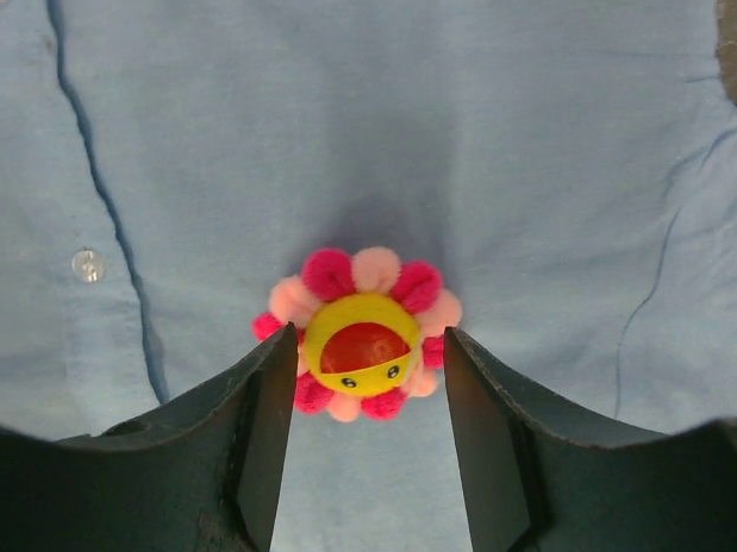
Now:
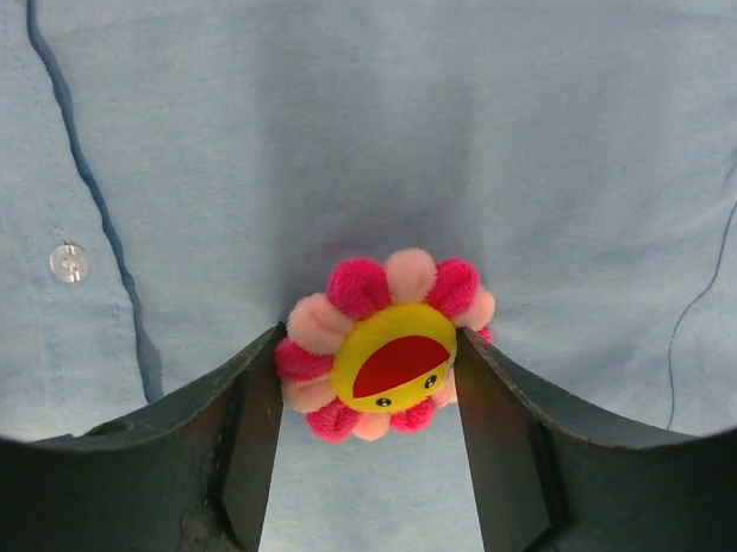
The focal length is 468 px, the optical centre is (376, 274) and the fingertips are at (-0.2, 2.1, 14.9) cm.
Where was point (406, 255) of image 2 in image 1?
[373, 251]
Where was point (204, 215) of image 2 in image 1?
[199, 227]
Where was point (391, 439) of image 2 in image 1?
[364, 424]
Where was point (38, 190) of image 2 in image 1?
[64, 205]
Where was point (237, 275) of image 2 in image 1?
[228, 277]
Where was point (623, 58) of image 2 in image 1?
[567, 92]
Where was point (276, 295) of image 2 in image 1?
[260, 293]
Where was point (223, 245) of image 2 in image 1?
[215, 252]
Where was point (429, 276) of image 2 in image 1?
[392, 272]
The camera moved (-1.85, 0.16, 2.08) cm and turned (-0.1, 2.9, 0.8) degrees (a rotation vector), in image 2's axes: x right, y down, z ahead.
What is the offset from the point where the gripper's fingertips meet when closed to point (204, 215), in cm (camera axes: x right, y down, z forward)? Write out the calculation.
Match in image 1: (199, 227)
Lens distortion: small
With the camera's turn undone = (199, 227) rotated by (0.1, -2.9, -0.8) degrees = (171, 228)
Parallax in x = 171 - 204 = -33 px
Pixels from centre = 171 - 376 = -205 px
Depth = (focal length * move right - pixels from centre * move ahead) / parallax = (468 * (-1.85) - (-205) * 2.08) / (-33) = (-865.8 - (-426.4)) / (-33) = -439.4 / (-33) = 13.3 cm
Right of the camera = (x - centre x) * depth / focal length = (204 - 376) * 13.3 / 468 = -4.9 cm
Down from the camera = (y - centre y) * depth / focal length = (215 - 274) * 13.3 / 468 = -1.7 cm
From the fingertips = (right, down, depth) - fingertips = (-4.9, -1.7, 13.3) - (-0.2, 2.1, 14.9) = (-4.7, -3.8, -1.6) cm
Between the fingers? no
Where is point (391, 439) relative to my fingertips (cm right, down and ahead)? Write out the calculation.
Match in image 1: (364, 424)
Lens distortion: small
With the camera's turn undone = (364, 424) rotated by (0.1, -2.9, -0.8) degrees = (342, 424)
Parallax in x = 342 - 391 = -49 px
Pixels from centre = 342 - 376 = -34 px
Depth = (focal length * move right - pixels from centre * move ahead) / parallax = (468 * (-1.85) - (-34) * 2.08) / (-49) = (-865.8 - (-70.72)) / (-49) = -795.08 / (-49) = 16.2 cm
Right of the camera = (x - centre x) * depth / focal length = (391 - 376) * 16.2 / 468 = 0.5 cm
Down from the camera = (y - centre y) * depth / focal length = (439 - 274) * 16.2 / 468 = 5.7 cm
From the fingertips = (right, down, depth) - fingertips = (0.5, 5.7, 16.2) - (-0.2, 2.1, 14.9) = (0.7, 3.6, 1.3) cm
Between the fingers? no
